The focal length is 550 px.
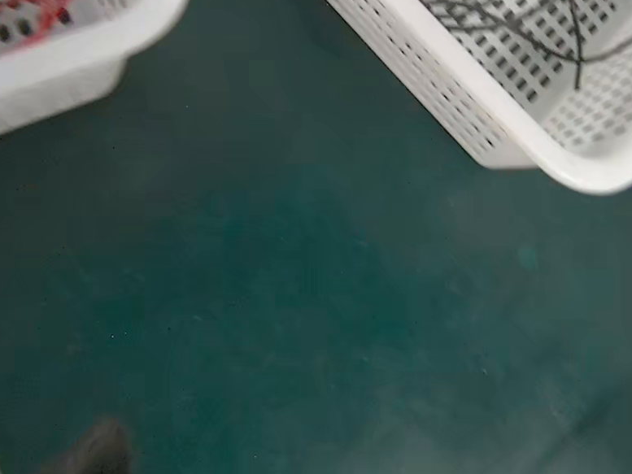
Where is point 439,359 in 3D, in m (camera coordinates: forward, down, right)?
(0.297, 0.059, 0.067)

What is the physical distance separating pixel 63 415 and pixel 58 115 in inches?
5.22

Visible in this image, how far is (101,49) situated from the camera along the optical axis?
196 mm

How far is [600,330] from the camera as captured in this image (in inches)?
12.29

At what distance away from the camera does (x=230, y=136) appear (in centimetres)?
30.3

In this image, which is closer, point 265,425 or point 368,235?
point 265,425

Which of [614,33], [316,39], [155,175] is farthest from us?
[614,33]

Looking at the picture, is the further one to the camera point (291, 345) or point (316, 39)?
point (316, 39)

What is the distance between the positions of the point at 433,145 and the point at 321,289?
0.104 m

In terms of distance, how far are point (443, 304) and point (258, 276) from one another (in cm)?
10.0

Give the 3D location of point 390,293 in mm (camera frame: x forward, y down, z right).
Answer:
(299, 27, 41)

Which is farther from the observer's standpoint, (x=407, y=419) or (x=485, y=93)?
(x=407, y=419)

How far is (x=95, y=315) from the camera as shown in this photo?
0.279m

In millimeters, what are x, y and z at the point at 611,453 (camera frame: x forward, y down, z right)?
(300, 109, 162)

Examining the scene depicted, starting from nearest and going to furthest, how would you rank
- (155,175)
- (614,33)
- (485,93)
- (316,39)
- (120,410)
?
(485,93)
(120,410)
(155,175)
(316,39)
(614,33)

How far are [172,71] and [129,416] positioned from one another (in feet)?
0.528

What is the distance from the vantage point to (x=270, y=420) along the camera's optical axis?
0.921 feet

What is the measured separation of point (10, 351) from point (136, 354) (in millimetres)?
51

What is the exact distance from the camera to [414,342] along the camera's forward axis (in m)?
0.297

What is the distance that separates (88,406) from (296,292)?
3.94 inches

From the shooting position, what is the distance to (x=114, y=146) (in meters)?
0.294

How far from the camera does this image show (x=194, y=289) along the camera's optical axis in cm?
28.7

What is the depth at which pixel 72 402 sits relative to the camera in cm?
27.1
